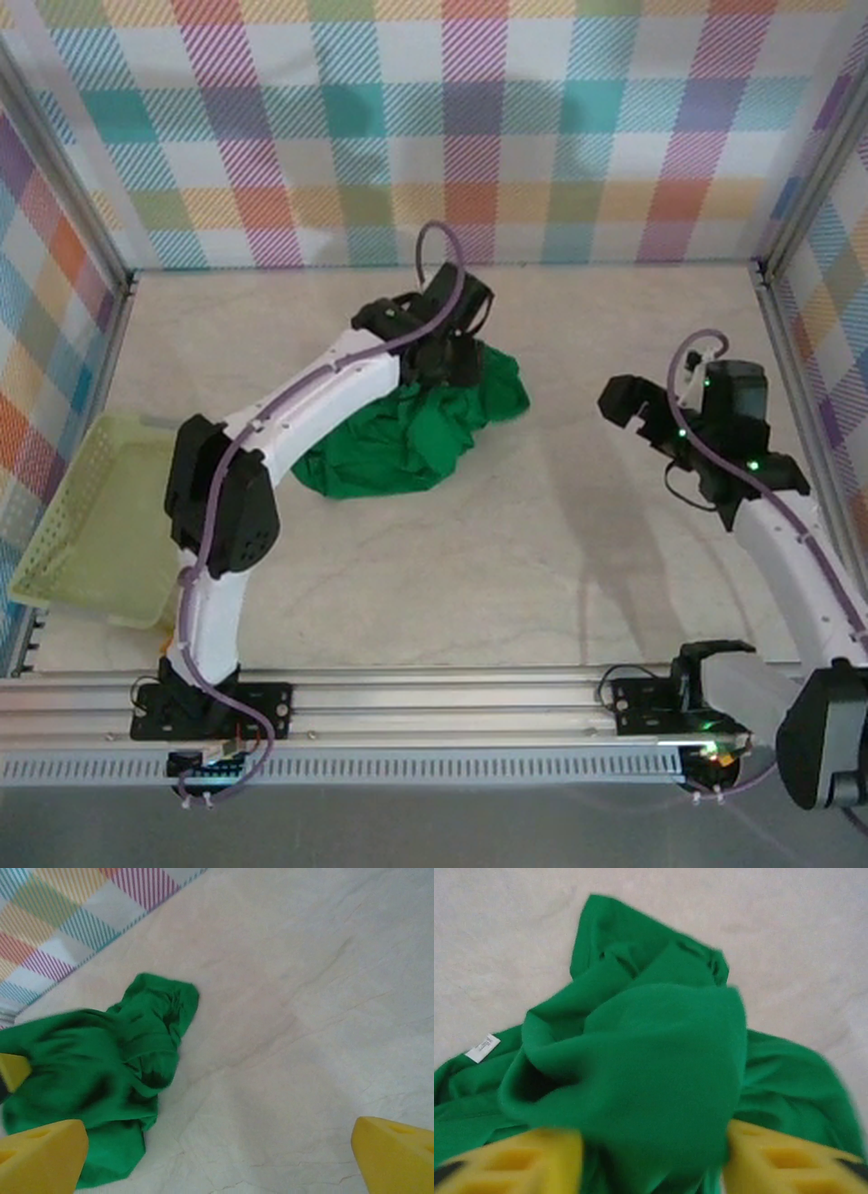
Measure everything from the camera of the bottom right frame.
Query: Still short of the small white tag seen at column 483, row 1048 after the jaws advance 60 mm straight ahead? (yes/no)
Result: Yes.
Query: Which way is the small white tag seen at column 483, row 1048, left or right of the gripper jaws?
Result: Left.
